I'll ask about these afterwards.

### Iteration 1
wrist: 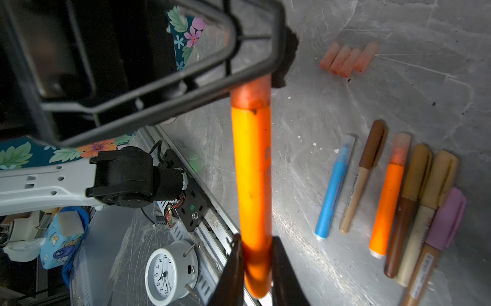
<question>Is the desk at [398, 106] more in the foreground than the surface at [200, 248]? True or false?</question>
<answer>true</answer>
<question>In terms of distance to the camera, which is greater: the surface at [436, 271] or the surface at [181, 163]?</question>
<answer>the surface at [181, 163]</answer>
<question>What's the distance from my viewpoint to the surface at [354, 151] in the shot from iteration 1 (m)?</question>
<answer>0.229 metres</answer>

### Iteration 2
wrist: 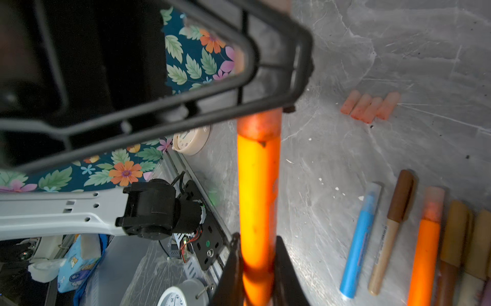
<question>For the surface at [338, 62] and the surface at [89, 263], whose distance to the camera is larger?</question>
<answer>the surface at [89, 263]</answer>
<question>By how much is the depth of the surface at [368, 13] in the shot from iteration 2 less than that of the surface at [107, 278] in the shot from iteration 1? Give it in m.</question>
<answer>0.141 metres</answer>
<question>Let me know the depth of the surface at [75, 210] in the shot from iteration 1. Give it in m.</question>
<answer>0.567 metres</answer>
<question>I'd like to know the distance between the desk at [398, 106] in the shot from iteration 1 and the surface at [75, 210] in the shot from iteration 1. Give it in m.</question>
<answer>0.877 metres</answer>
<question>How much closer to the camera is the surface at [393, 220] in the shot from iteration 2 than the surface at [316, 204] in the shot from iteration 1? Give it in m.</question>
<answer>0.044 metres</answer>
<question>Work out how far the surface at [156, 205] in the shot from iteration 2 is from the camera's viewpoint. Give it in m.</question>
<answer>0.276 metres</answer>
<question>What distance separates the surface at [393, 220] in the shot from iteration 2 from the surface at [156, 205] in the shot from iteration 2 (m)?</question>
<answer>0.324 metres</answer>
